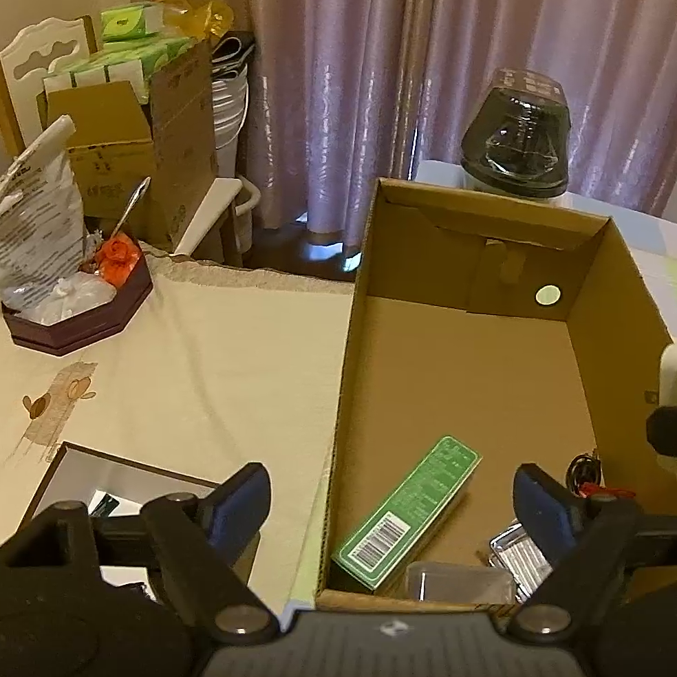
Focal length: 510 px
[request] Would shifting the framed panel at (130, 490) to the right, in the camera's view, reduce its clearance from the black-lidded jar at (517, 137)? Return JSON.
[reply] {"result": "yes"}
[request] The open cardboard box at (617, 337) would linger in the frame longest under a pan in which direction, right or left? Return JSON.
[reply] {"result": "right"}
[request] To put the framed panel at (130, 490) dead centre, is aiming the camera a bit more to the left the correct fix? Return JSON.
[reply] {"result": "yes"}
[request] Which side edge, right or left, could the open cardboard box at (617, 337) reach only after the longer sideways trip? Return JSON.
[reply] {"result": "left"}
